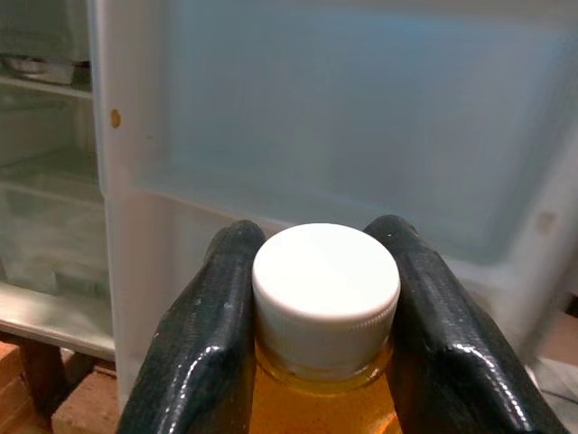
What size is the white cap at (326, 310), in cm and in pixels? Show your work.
Physical size ≈ 3.2 cm
Endpoints: (326, 223), (326, 380)
Size in the image = 380 - 223 = 157 px
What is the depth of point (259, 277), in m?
0.068
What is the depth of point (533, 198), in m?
0.240
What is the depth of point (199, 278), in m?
0.068
